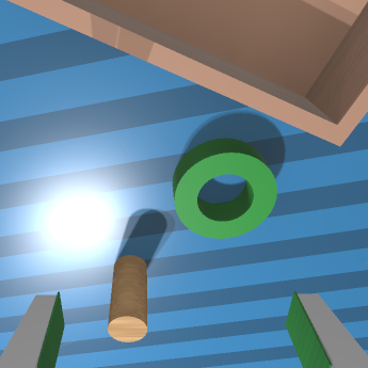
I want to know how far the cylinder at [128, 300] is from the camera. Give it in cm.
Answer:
Roughly 22 centimeters from the viewpoint.
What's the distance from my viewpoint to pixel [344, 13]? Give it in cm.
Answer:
Pixel [344, 13] sits about 19 centimeters away.
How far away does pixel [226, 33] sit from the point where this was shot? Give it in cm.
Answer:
It's about 19 centimeters away.
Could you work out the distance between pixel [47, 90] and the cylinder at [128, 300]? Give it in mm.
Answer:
It's about 130 millimeters.
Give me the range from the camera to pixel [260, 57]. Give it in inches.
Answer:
That's 8 inches.
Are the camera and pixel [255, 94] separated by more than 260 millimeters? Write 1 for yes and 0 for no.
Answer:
0
